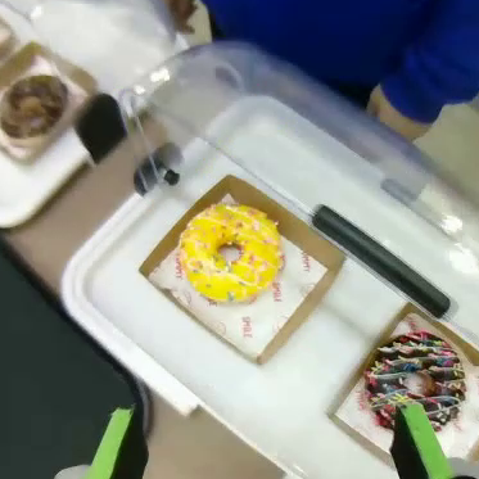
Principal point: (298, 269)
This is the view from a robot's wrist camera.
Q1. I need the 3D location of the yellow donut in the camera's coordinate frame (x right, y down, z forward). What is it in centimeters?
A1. (-4.8, -3.8, 41.4)

